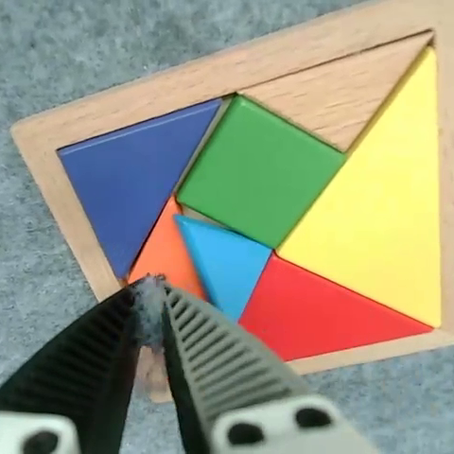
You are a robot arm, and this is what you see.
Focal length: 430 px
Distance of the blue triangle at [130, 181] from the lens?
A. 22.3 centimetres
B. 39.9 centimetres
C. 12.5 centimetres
C
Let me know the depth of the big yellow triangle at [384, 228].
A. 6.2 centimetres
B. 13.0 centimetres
B
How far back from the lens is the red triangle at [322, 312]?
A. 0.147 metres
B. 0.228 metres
A
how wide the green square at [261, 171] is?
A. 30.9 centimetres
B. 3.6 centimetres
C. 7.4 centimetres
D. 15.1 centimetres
B
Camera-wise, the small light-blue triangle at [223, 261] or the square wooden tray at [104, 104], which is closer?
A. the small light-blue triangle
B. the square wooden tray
B
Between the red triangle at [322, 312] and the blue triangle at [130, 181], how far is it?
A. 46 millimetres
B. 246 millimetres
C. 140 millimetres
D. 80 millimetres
D
